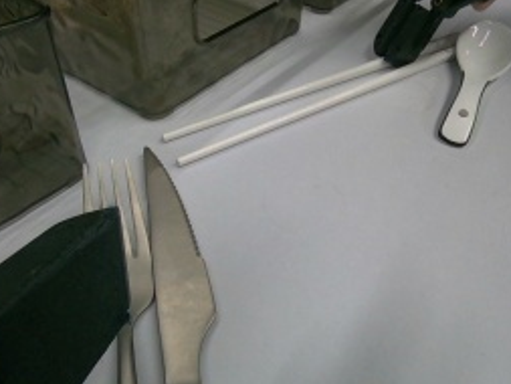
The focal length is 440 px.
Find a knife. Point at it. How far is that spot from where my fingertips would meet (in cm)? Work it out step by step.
Where the fingertips would meet: at (338, 223), depth ~ 11.4 cm
Knife: at (182, 290), depth ~ 16.9 cm
Ahead = object depth - fingertip depth = 16.9 - 11.4 = 5.5 cm
Right of the fingertips ~ -5.5 cm
Down from the fingertips ~ 3.0 cm
Total distance = sqrt(ahead**2 + right**2 + down**2) = sqrt(5.5**2 + (-5.5)**2 + 3.0**2) = 8.3 cm
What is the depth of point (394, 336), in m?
0.168
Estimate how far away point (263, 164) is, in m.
0.224
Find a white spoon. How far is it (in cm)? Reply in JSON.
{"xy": [487, 47], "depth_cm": 30.8}
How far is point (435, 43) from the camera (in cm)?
32.8
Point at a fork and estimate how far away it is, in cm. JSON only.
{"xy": [138, 257], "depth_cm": 17.8}
